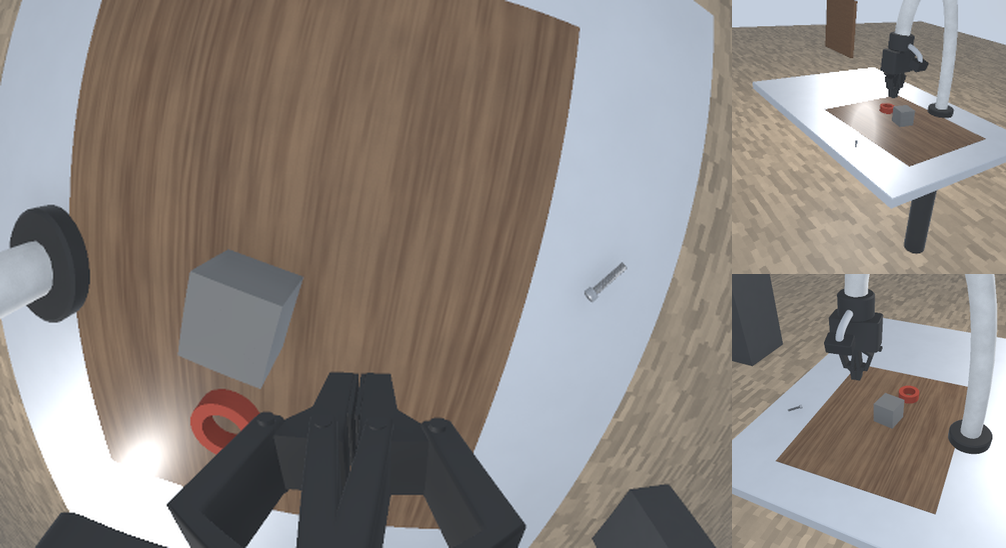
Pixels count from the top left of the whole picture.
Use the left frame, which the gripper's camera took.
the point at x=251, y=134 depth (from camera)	199 millimetres
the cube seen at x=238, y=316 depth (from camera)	175 millimetres
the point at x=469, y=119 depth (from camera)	191 millimetres
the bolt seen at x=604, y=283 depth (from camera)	207 millimetres
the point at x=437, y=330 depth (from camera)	226 millimetres
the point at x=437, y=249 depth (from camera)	212 millimetres
